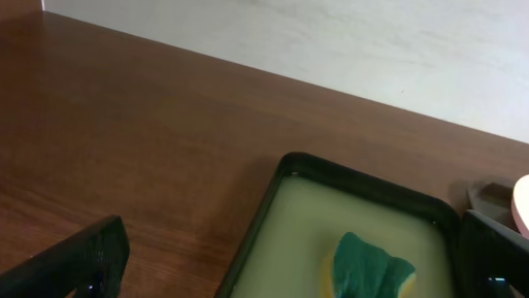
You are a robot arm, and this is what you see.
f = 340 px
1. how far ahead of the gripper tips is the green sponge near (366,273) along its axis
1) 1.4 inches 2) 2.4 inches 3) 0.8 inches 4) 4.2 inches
4) 4.2 inches
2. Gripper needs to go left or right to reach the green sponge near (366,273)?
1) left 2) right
2) right
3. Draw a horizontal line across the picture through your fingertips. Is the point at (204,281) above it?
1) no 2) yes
1) no
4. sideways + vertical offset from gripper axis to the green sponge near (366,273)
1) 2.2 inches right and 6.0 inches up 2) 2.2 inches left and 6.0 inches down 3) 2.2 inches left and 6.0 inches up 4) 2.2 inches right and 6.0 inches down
4) 2.2 inches right and 6.0 inches down
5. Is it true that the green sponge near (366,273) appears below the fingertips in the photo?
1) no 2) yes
2) yes
